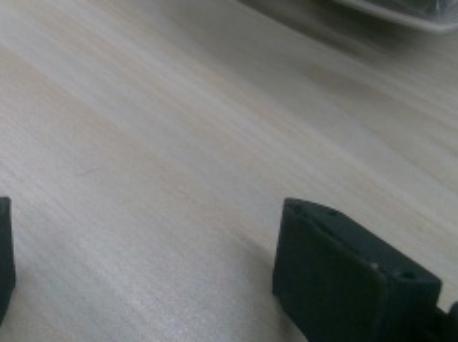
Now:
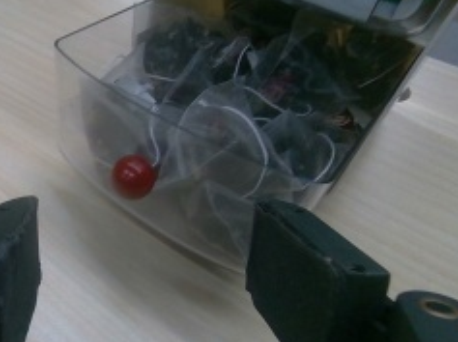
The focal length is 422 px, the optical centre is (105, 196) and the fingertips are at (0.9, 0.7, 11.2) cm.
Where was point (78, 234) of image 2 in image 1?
[163, 10]
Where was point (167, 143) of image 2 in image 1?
out of view
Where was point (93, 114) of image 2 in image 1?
out of view
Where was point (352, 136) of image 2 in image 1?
out of view
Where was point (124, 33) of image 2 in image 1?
out of view
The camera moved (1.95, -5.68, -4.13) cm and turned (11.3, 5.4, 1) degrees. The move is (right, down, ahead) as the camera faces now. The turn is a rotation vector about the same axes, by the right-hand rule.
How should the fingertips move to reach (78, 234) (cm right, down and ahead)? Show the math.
Match in image 1: (163, 10)
Lens distortion: small
Without the rotation = (163, 10) rotated by (-11.3, -5.4, -1) degrees = (118, 103)
Disparity in y = 103 − 234 = -131 px
Pixels from centre = 103 − 196 = -93 px
Depth = (focal length × move down − pixels from centre × move ahead) ÷ disparity = (422 × (-5.68) − (-93) × (-4.13)) ÷ (-131) = (-2396.96 − 384.09) ÷ (-131) = -2781.05 ÷ (-131) = 21.2 cm
Right of the camera = (x − centre x) × depth ÷ focal length = (78 − 105) × 21.2 ÷ 422 = -1.4 cm
Down from the camera = (y − centre y) × depth ÷ focal length = (234 − 196) × 21.2 ÷ 422 = 1.9 cm
Offset = (right, down, depth) − fingertips = (-1.4, 1.9, 21.2) − (0.9, 0.7, 11.2) = (-2.3, 1.2, 10.0) cm
Between the fingers? no
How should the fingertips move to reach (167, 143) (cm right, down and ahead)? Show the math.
Match in image 1: out of view, so can't triangulate
Estimated depth ≈ 15.7 cm
Right of the camera = (x − centre x) × depth ÷ focal length = (167 − 105) × 15.7 ÷ 422 = 2.3 cm
Down from the camera = (y − centre y) × depth ÷ focal length = (143 − 196) × 15.7 ÷ 422 = -2.0 cm
Offset = (right, down, depth) − fingertips = (2.3, -2.0, 15.7) − (0.9, 0.7, 11.2) = (1.4, -2.7, 4.5) cm
Between the fingers? no
